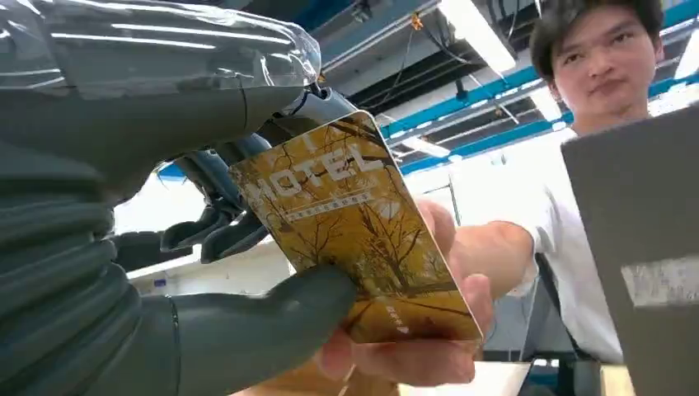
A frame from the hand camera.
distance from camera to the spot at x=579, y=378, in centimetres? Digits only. 43
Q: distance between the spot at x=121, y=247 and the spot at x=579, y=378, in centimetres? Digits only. 103
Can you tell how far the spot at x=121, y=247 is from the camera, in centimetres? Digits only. 93
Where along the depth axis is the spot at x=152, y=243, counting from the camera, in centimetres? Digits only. 98
